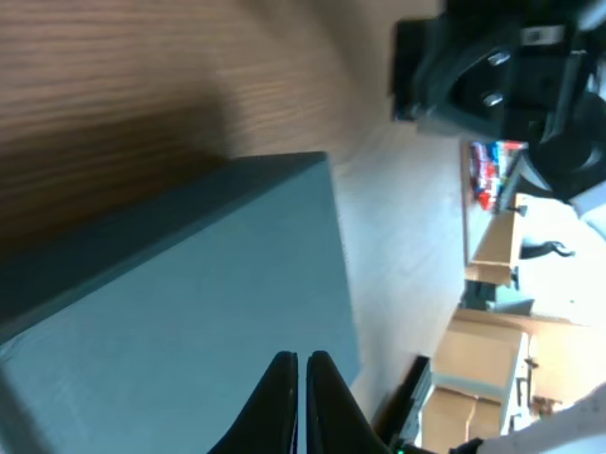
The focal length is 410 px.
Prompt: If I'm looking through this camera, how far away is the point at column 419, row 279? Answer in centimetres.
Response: In this image, the depth of the point at column 419, row 279 is roughly 69.3 centimetres.

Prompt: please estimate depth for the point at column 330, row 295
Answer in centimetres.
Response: Along the camera's viewing axis, the point at column 330, row 295 is 27.4 centimetres out.

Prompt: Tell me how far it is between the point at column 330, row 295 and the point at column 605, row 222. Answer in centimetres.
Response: Taking depth into account, the point at column 330, row 295 and the point at column 605, row 222 are 21.3 centimetres apart.

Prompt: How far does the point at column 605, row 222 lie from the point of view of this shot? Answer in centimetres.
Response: The depth of the point at column 605, row 222 is 30.2 centimetres.

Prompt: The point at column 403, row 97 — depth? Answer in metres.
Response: The range from the camera to the point at column 403, row 97 is 0.278 metres.

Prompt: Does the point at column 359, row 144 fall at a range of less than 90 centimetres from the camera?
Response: Yes.

